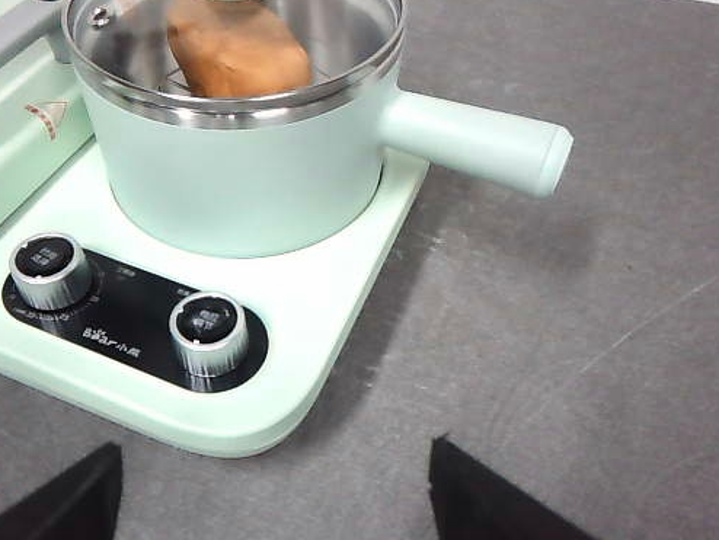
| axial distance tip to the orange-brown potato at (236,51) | 0.22m |
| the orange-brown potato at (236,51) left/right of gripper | Left |
